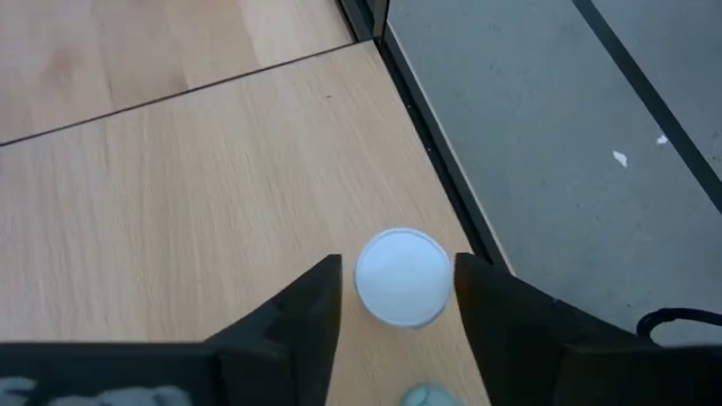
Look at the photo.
(1) Width across the white cap seen at (403,277), please. Use a full sentence.
Solution: The white cap seen at (403,277) is roughly 1.0 inches across.
(2) What's the z-distance of the white cap seen at (403,277) from the camera? Use a full sentence.
Solution: The scene depth at the white cap seen at (403,277) is 3.7 inches.
(3) Work out how far the shelf board seen at (226,203) is from the camera's viewpoint. Use a full sentence.
Solution: From the viewpoint of this photo, the shelf board seen at (226,203) is 6.4 inches away.
